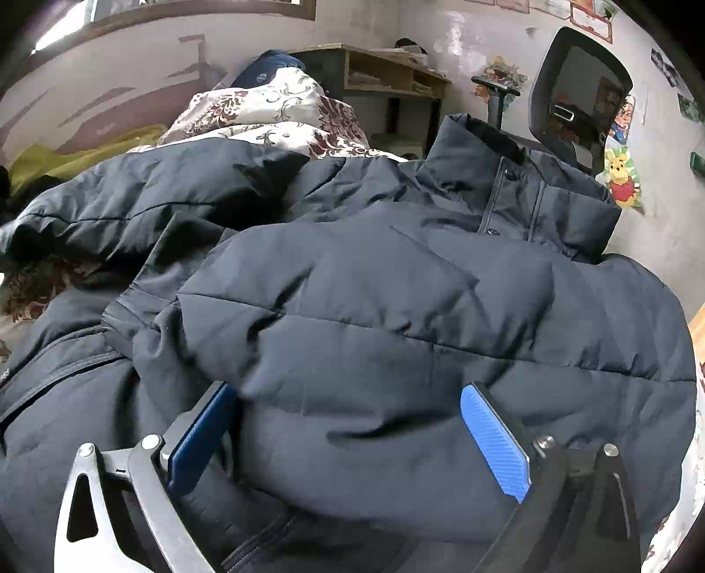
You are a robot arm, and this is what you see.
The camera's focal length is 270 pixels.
Which is nearest the camera out of pixel (120, 242) and pixel (241, 431)?
Answer: pixel (241, 431)
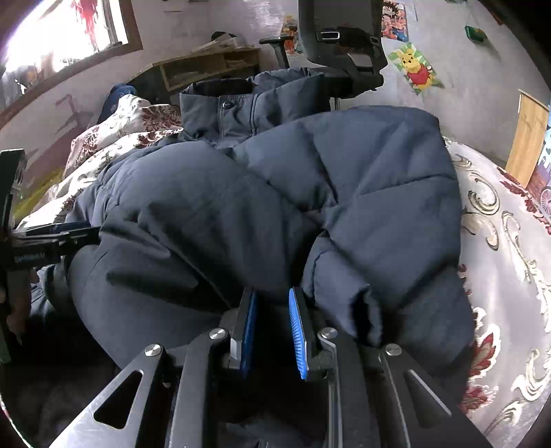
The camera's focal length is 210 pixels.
Which is nearest the camera out of pixel (382, 128) and pixel (154, 265)?
Answer: pixel (154, 265)
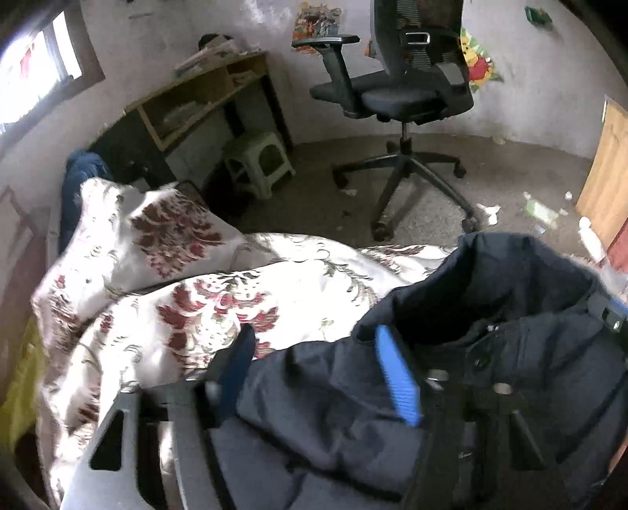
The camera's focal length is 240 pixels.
Which is nearest the camera out of pixel (501, 141) and pixel (116, 247)?
Answer: pixel (116, 247)
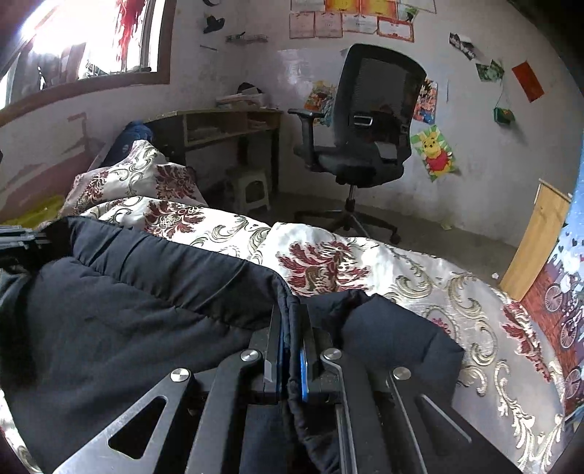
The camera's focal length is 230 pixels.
Which is nearest the camera out of pixel (389, 236) and pixel (374, 275)?
Answer: pixel (374, 275)
